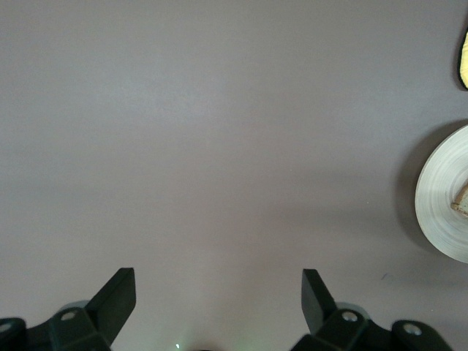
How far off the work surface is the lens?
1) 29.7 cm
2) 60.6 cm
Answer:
2
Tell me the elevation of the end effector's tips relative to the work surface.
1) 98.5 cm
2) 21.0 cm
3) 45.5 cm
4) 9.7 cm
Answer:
3
